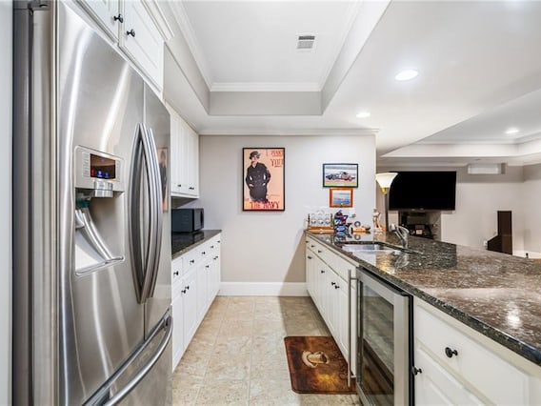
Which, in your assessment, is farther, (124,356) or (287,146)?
(287,146)

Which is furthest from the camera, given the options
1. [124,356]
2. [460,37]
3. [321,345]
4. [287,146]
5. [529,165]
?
[529,165]

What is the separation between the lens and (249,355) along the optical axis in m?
2.36

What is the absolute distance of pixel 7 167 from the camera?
2.22 feet

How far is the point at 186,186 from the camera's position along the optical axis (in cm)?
336

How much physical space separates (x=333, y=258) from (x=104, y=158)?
6.57 ft

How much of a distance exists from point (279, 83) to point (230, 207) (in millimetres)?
1782

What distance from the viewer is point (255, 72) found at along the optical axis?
299 centimetres

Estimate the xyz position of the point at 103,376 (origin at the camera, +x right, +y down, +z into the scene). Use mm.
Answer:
(-512, 532, 852)

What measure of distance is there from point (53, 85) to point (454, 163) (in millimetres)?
7682

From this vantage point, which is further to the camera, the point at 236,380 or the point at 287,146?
the point at 287,146

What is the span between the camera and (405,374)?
1.15m

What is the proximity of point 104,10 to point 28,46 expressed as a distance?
0.53 meters

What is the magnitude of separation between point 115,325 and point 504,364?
1.12 metres

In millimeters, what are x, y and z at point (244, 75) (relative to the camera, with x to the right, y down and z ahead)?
(-286, -1381, 3055)

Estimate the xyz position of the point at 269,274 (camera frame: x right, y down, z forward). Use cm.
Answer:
(-2, 102, 403)

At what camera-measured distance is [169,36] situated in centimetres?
173

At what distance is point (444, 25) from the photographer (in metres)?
1.65

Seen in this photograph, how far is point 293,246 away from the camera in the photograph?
13.3 feet

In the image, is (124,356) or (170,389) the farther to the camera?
(170,389)

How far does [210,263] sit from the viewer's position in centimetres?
321

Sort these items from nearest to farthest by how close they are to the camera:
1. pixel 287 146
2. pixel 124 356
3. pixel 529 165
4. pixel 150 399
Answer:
1. pixel 124 356
2. pixel 150 399
3. pixel 287 146
4. pixel 529 165

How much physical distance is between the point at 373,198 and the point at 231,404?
318 centimetres
